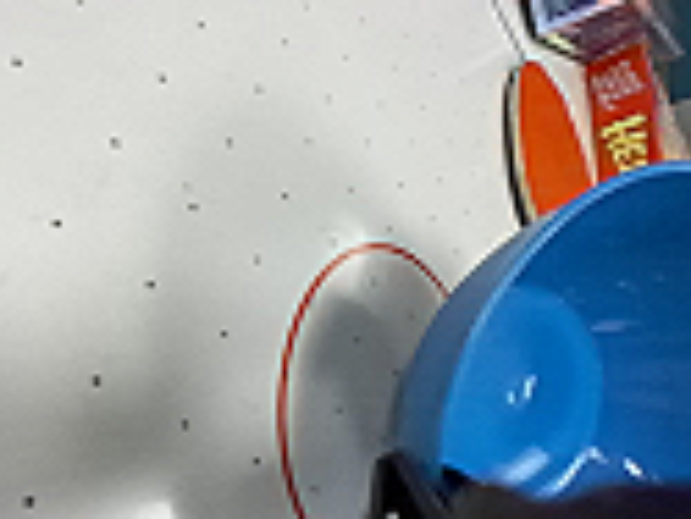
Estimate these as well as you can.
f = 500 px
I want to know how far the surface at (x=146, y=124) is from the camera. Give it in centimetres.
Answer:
13.0 centimetres
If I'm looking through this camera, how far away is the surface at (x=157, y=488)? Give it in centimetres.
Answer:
11.7 centimetres
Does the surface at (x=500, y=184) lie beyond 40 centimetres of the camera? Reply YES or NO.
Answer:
NO
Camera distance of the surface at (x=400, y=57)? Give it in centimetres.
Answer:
24.0 centimetres
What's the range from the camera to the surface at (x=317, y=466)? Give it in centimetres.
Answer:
15.6 centimetres
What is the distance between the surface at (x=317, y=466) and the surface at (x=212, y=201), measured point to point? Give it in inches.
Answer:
3.5 inches
